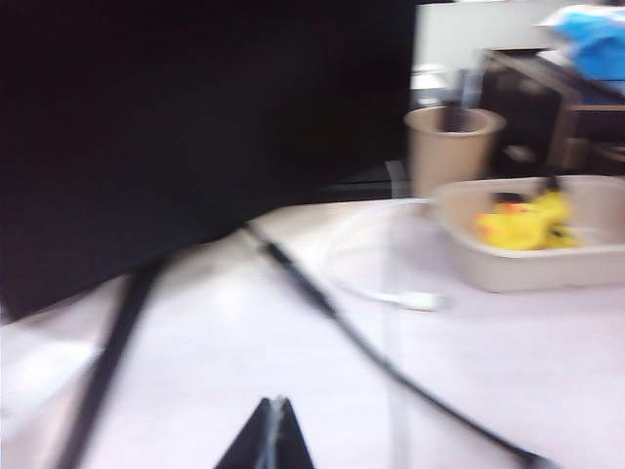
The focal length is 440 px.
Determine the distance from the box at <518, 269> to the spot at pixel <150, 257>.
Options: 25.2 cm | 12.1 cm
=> 25.2 cm
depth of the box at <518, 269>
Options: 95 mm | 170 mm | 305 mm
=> 305 mm
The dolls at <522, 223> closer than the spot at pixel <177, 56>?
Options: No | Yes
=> No
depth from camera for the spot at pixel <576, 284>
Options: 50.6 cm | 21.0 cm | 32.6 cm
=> 32.6 cm
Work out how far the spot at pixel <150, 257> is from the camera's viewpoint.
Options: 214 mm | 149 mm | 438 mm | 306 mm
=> 306 mm
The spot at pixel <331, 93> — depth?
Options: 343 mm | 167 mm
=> 343 mm
